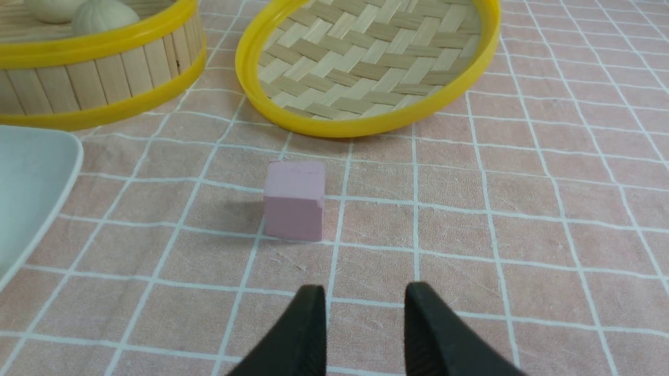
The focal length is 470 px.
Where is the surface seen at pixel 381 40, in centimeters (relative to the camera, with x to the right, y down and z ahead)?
(3.4, -14.1, 43.1)

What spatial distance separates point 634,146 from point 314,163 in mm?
262

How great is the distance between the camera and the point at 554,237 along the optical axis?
0.297 metres

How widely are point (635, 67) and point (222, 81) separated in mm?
407

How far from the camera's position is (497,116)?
0.401 m

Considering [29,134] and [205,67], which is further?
[205,67]

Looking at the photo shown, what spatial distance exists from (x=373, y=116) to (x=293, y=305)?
25.9cm

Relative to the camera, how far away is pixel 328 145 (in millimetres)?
359

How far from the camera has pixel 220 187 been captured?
31.9 cm

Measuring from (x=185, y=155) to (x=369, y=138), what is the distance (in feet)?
0.450

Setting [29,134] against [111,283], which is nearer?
[111,283]

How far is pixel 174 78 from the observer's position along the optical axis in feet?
1.285

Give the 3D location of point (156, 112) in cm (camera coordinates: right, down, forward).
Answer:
(-15.1, -6.8, 38.2)

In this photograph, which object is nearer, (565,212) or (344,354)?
(344,354)

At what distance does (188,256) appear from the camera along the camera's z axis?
0.275 meters

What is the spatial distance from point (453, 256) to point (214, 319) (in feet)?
0.460

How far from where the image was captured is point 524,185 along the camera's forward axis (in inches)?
13.17

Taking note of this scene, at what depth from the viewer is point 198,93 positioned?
1.336 feet

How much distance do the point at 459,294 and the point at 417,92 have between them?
17.1 cm

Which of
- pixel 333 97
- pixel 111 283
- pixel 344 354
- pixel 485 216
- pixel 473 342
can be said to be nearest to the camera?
pixel 473 342

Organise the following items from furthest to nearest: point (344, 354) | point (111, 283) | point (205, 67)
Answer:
point (205, 67) > point (111, 283) > point (344, 354)

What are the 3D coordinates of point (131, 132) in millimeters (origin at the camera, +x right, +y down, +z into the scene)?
(-161, -49, 360)

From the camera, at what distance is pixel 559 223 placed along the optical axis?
30.7cm
